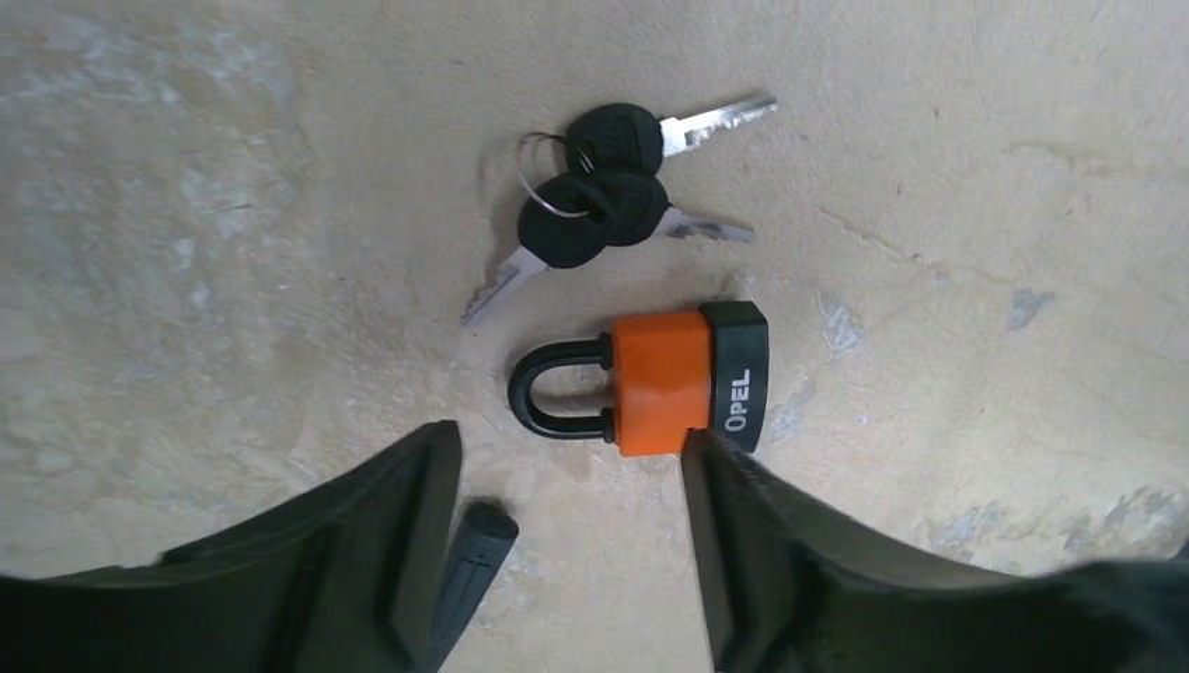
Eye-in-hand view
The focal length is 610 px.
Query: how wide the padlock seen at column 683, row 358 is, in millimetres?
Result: Approximately 41 mm
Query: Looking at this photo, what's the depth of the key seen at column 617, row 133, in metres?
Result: Approximately 0.146 m
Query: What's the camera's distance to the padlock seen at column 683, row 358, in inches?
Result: Approximately 6.4 in
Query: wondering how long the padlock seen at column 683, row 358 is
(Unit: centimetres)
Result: Approximately 7.3 cm
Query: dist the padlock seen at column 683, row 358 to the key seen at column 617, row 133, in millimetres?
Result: Approximately 60 mm
